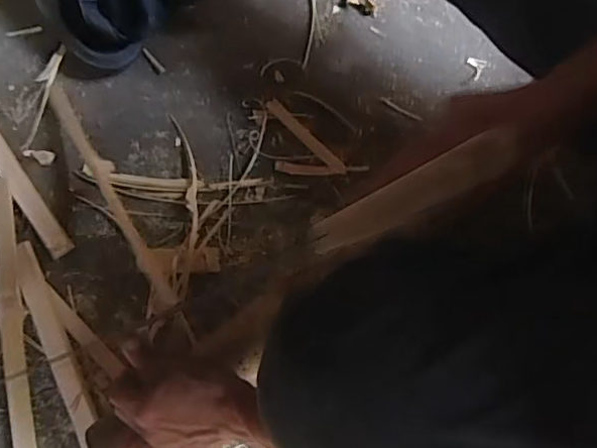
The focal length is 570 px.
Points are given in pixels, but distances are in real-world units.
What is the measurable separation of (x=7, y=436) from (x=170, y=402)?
0.225 meters

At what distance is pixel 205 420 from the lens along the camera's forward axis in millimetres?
405

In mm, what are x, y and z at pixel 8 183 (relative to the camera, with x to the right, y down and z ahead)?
(-295, -42, 567)

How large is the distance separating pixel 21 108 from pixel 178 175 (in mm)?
185

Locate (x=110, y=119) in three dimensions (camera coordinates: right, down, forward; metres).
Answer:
(-0.201, -0.112, 0.599)

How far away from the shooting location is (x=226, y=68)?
617mm

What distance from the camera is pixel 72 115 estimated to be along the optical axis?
578mm

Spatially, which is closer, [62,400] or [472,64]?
[62,400]

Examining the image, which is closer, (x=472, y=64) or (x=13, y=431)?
(x=13, y=431)

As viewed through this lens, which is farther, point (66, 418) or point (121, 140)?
point (121, 140)

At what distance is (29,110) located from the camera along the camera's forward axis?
0.592 metres

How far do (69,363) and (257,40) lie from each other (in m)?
0.389

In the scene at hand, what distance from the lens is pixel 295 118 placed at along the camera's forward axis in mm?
601

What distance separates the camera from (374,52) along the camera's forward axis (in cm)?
62.4

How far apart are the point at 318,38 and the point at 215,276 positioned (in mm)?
284

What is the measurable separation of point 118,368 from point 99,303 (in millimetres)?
68

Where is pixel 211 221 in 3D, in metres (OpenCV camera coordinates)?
(-0.088, -0.003, 0.569)

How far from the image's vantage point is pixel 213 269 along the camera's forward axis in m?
0.558

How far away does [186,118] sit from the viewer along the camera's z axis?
0.599 metres

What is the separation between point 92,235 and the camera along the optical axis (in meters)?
0.568

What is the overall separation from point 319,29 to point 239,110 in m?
0.130
